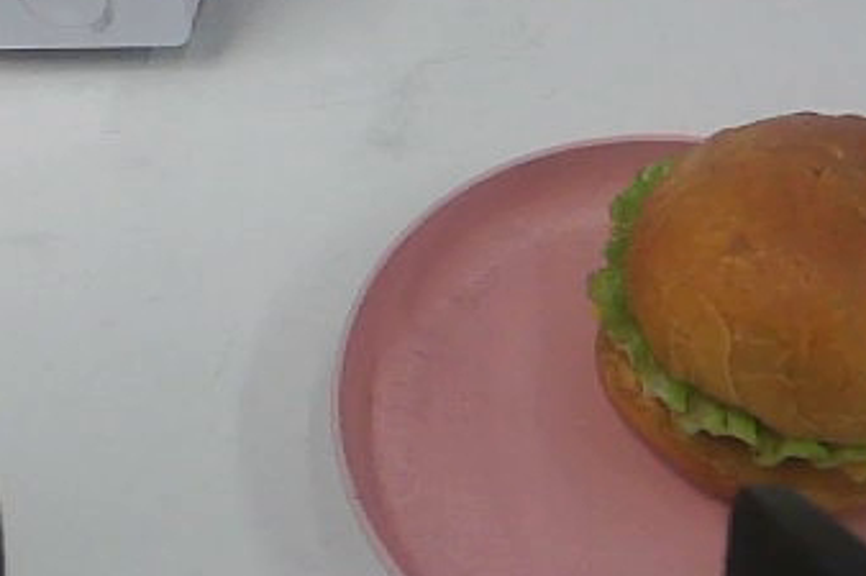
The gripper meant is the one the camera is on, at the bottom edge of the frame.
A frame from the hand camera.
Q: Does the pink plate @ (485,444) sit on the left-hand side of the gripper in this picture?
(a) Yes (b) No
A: (b)
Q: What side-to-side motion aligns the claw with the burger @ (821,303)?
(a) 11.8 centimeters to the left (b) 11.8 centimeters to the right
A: (b)
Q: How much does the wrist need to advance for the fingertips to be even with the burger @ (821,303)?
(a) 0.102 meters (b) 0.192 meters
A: (b)
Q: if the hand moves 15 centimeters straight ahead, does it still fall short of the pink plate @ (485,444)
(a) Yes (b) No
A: (a)
